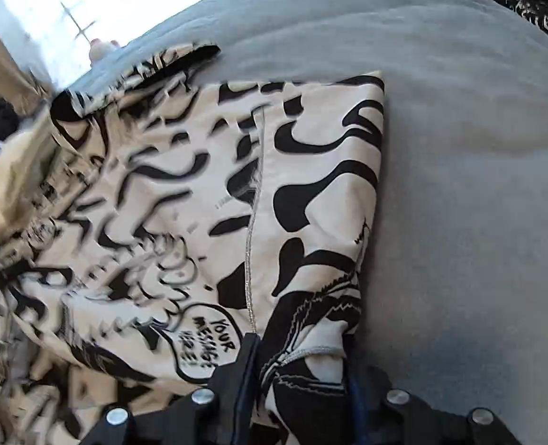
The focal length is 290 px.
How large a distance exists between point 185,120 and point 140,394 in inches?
10.96

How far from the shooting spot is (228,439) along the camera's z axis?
2.28 inches

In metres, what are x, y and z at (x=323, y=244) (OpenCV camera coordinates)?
(0.023, 0.010, 0.133)

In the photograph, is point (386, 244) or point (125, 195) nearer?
point (386, 244)

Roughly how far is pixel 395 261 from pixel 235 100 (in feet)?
0.784

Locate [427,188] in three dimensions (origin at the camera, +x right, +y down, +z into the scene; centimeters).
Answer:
(9.5, -2.4, 16.3)

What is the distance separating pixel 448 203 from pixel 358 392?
13.0cm

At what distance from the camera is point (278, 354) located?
98mm

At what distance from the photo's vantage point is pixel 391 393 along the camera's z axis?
6.7cm

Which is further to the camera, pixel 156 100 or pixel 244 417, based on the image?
pixel 156 100

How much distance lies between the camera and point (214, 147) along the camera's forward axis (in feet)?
0.829

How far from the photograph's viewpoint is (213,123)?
28.3 centimetres

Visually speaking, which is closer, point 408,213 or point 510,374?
point 510,374

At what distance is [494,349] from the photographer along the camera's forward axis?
0.101 metres

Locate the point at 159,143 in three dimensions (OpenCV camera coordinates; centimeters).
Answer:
(-13.0, -9.3, 30.6)

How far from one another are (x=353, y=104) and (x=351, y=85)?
0.031 meters

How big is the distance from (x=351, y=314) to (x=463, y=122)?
0.179 m

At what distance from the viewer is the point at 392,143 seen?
0.191m

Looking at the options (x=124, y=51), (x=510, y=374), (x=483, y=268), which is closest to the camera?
(x=510, y=374)

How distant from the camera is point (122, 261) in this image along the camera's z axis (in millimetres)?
210

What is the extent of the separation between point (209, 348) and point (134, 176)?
0.212 m

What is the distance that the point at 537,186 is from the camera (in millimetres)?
133

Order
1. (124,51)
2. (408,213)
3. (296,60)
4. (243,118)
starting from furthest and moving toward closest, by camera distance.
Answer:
(124,51) → (296,60) → (243,118) → (408,213)
